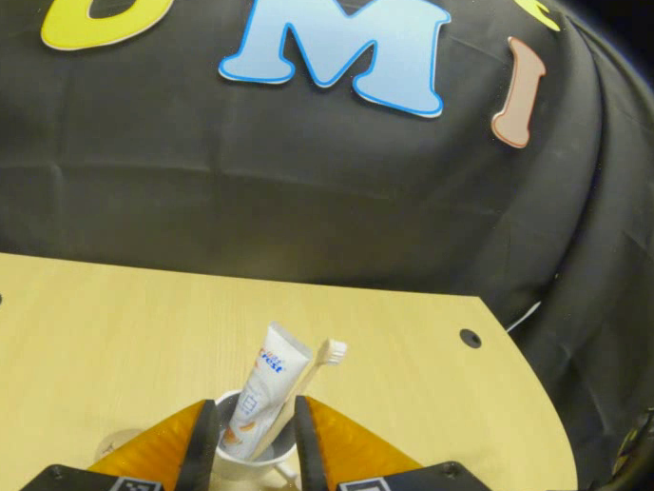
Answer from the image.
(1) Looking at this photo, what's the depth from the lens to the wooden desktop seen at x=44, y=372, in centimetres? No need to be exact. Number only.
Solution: 23
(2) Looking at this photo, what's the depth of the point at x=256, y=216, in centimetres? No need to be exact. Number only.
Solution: 57
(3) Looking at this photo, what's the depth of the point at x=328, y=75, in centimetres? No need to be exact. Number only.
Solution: 47
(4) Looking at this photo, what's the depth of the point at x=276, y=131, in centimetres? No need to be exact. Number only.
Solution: 50
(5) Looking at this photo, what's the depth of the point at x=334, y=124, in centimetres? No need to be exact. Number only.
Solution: 52
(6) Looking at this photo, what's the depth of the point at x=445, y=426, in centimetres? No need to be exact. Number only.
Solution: 36
